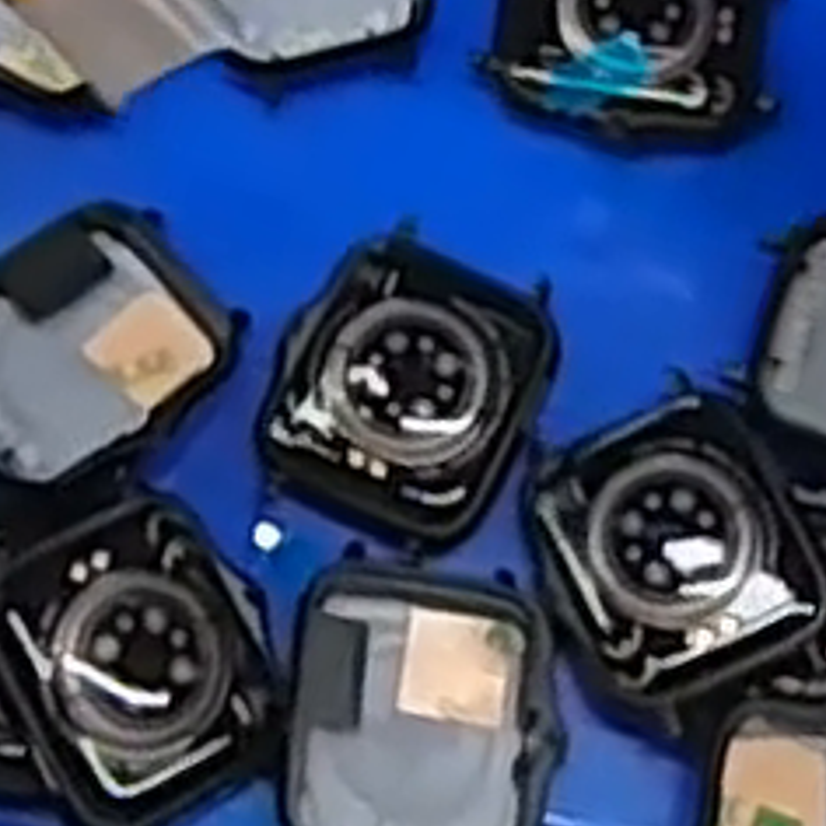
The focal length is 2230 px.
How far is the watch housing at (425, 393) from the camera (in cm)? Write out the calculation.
Opposite edges: (456, 261), (341, 523)
Real size: about 4.2 cm
Apparent size = sqrt((456 - 341)^2 + (523 - 261)^2) = 286 px
Depth = focal length * real size / apparent size = 2230 * 4.2 / 286 = 32.7 cm
